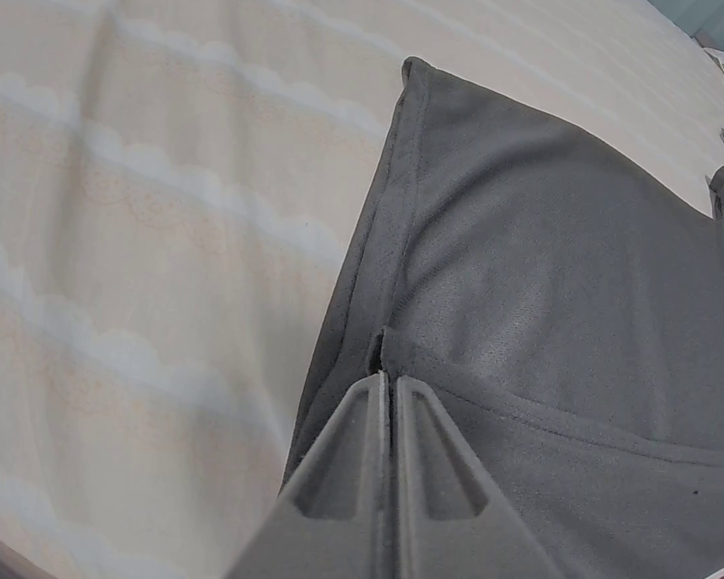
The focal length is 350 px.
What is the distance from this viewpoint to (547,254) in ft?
0.60

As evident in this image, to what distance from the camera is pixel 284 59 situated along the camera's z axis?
170 mm

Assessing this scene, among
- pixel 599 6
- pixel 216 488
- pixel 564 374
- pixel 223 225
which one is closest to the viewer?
pixel 216 488

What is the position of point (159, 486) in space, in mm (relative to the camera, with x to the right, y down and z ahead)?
(-73, 75, 112)

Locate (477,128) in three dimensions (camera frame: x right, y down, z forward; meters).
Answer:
(0.071, -0.097, 0.189)

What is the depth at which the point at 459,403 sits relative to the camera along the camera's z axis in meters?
0.14

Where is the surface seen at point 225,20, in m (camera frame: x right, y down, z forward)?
(-0.089, -0.160, 0.163)

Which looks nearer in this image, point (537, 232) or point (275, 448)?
point (275, 448)

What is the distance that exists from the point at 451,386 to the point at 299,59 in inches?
7.62

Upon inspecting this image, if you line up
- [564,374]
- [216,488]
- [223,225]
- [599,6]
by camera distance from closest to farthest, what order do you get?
[216,488] < [223,225] < [564,374] < [599,6]

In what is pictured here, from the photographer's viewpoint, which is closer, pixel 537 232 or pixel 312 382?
pixel 312 382

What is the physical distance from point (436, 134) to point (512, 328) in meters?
0.11

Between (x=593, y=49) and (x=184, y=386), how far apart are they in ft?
1.67

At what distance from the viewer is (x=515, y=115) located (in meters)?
0.20

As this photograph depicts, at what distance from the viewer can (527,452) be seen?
0.15 m

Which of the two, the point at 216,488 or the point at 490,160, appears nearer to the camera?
the point at 216,488

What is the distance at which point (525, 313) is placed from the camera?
0.17 m

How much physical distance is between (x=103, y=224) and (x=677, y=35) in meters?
1.33

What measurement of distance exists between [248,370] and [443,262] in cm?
9.7

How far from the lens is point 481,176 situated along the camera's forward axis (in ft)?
0.59

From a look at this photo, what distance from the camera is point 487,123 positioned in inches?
7.58

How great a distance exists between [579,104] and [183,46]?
0.32 m

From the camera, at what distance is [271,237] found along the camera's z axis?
5.74 inches
